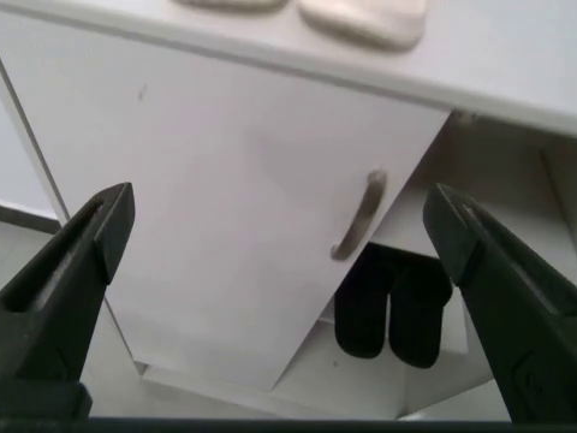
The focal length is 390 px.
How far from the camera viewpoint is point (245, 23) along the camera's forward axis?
0.193m

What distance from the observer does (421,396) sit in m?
0.573

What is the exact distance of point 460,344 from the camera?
488 mm

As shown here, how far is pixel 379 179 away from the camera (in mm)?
237

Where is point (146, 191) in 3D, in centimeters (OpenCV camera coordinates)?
(-10.5, -1.8, 28.0)

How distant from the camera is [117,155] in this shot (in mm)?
257

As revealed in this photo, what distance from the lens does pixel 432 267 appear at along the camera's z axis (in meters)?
0.501

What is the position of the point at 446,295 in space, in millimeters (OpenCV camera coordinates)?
(189, 95, 491)

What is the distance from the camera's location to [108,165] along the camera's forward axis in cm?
26.6

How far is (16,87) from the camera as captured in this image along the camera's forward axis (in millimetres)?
224
